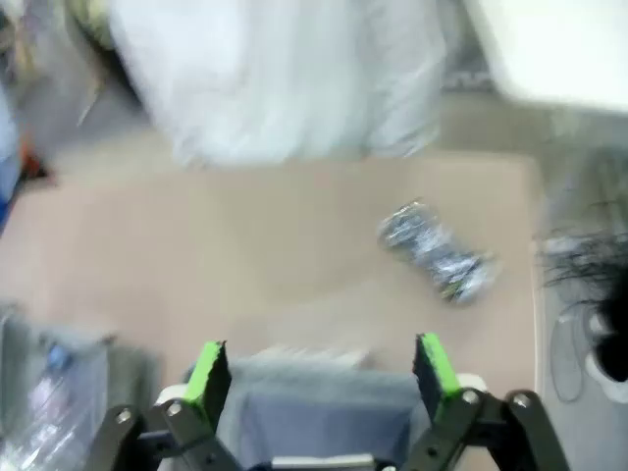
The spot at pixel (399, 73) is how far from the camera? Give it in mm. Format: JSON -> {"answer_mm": 464}
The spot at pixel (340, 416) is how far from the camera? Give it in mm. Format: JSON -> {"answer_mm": 358}
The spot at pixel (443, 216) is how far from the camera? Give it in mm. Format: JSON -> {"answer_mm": 433}
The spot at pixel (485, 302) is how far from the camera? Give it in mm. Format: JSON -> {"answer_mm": 376}
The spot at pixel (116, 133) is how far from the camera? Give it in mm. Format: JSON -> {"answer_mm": 1981}
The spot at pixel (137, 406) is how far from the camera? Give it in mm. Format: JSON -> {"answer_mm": 390}
